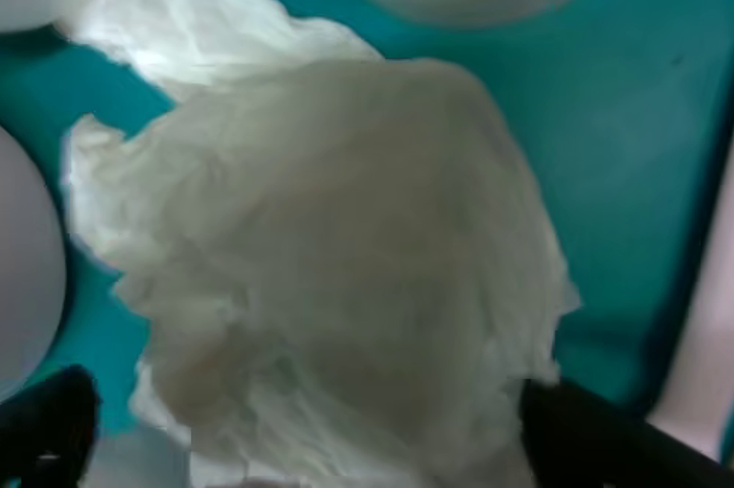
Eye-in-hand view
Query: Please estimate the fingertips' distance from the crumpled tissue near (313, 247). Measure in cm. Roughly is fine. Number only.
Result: 4
